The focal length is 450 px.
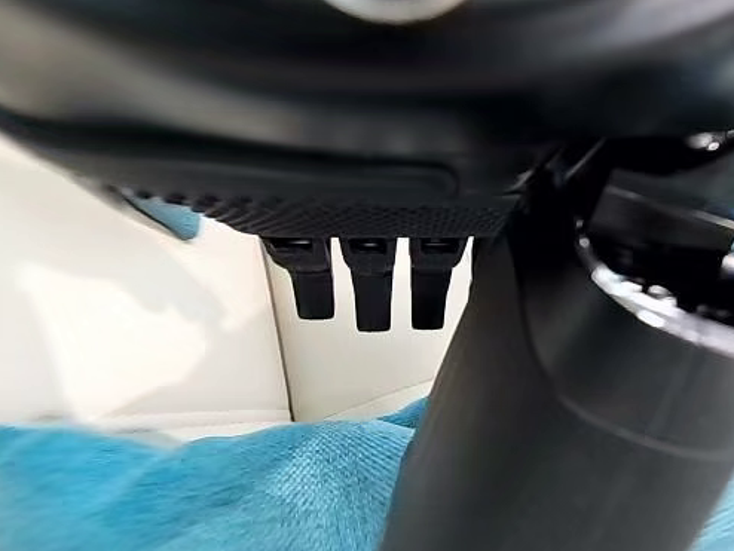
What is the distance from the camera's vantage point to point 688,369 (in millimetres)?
58

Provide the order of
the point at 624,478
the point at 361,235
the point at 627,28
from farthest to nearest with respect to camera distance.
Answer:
the point at 361,235
the point at 624,478
the point at 627,28

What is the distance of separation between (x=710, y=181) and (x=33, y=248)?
27.9 centimetres

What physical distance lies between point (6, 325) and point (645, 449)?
25.3 centimetres

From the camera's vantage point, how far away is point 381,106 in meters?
0.054

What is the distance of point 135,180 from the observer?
0.068 metres

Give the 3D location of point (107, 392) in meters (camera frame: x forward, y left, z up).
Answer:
(0.246, 0.132, -0.060)

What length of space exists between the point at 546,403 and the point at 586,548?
28mm

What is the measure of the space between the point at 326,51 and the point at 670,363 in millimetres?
60

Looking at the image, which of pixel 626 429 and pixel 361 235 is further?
pixel 361 235

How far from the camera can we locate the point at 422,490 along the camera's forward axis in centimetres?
9.5

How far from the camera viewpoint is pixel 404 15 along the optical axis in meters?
0.048

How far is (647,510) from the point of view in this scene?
6.8 centimetres

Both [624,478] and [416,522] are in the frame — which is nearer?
[624,478]

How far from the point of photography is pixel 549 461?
2.78 inches

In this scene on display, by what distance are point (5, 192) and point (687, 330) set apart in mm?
288

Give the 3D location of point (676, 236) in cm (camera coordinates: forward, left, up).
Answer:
(6.3, -4.6, 0.6)

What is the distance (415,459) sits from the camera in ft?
0.330

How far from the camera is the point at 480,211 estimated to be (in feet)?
0.250

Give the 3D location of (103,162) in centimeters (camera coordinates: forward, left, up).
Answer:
(6.5, 3.5, 1.5)

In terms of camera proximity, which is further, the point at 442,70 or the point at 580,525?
the point at 580,525

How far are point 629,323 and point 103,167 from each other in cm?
7.5

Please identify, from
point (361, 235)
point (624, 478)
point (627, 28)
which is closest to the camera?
point (627, 28)
